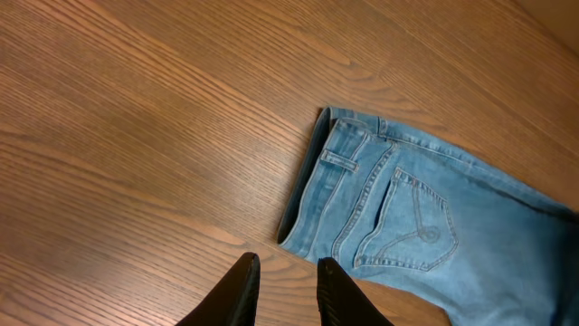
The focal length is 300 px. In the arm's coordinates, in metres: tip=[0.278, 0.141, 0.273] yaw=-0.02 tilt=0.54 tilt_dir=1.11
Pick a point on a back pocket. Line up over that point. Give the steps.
Back pocket: pixel (411, 241)
Spot straight below the gripper: (232, 196)
Error right in the image ≈ 0.260 m
Error up in the image ≈ -0.068 m
Image right, in the arm's axes = (cos(yaw), sin(yaw)) = (cos(-0.02), sin(-0.02)) = (1.000, -0.020)
Image up, in the arm's axes = (-sin(yaw), cos(yaw)) = (0.020, 1.000)
Move = error right × image right + error up × image up = 0.260 × (1.000, -0.020) + (-0.068) × (0.020, 1.000) = (0.259, -0.073) m
Target = tip + move = (0.278, 0.141) + (0.259, -0.073) = (0.537, 0.068) m
Length of the move = √(0.259² + (-0.073)²) = 0.269 m
Already lined up (within 0.02 m)? 0.269 ≥ 0.02, so no
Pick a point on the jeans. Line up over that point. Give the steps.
Jeans: pixel (437, 229)
Spot straight below the gripper: (232, 196)
Error right in the image ≈ 0.306 m
Error up in the image ≈ -0.053 m
Image right, in the arm's axes = (cos(yaw), sin(yaw)) = (cos(-0.02), sin(-0.02)) = (1.000, -0.020)
Image up, in the arm's axes = (-sin(yaw), cos(yaw)) = (0.020, 1.000)
Move = error right × image right + error up × image up = 0.306 × (1.000, -0.020) + (-0.053) × (0.020, 1.000) = (0.305, -0.059) m
Target = tip + move = (0.278, 0.141) + (0.305, -0.059) = (0.583, 0.082) m
Length of the move = √(0.305² + (-0.059)²) = 0.311 m
Already lined up (within 0.02 m)? 0.311 ≥ 0.02, so no
